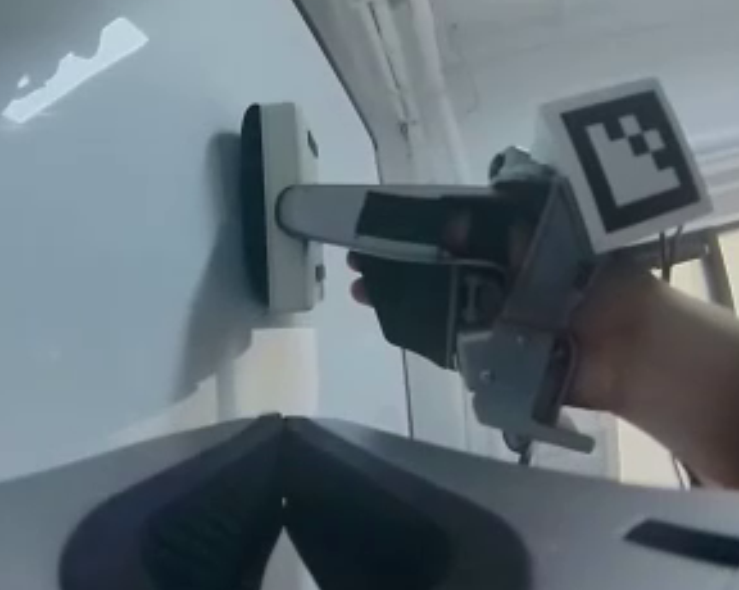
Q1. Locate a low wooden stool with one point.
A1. This image doesn't seem to have a low wooden stool in it.

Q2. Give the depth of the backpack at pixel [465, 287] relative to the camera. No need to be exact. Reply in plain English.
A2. This photo doesn't show any backpack.

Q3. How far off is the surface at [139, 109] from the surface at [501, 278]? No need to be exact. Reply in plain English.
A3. From the surface at [501, 278] to the surface at [139, 109] it is 17 cm.

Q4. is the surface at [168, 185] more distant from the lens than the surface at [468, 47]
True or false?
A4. False

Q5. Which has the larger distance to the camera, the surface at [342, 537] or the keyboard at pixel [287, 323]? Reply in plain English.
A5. I don't see the keyboard anywhere in the frame.

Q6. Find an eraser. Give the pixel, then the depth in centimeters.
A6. [278, 206], 17 cm

